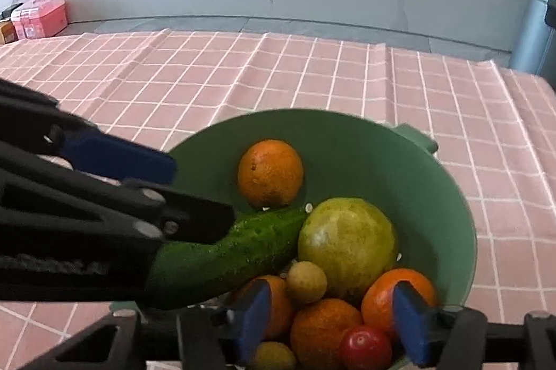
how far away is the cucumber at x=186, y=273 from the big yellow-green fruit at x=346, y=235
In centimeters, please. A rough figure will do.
Best guess: 9 centimeters.
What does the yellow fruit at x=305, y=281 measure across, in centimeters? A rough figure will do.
I'd put it at 2 centimeters.
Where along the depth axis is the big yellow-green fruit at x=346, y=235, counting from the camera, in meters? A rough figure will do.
Looks like 0.23 meters.
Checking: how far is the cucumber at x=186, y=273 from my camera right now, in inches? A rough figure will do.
I'd estimate 7 inches.
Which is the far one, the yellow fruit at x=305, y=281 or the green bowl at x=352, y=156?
It would be the green bowl.
